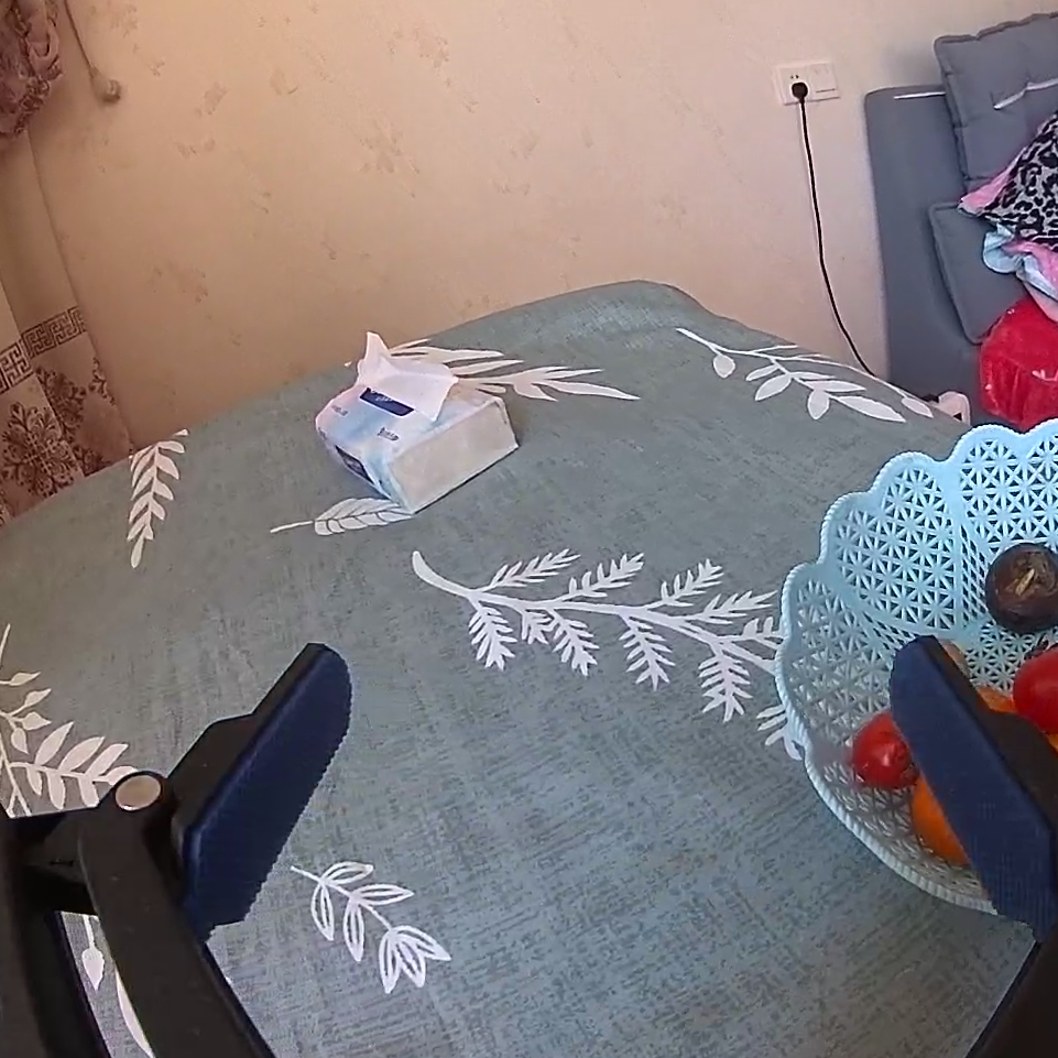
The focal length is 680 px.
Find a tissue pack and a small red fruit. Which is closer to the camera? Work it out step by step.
Tissue pack: at (415, 429), depth ≈ 40.7 cm
Small red fruit: at (880, 753), depth ≈ 18.1 cm
Compare the depths: 18.1 < 40.7
Answer: small red fruit
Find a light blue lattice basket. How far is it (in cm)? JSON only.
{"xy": [904, 559], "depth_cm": 26.7}
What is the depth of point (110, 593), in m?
0.384
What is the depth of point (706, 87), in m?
1.250
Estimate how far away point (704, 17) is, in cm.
118.6
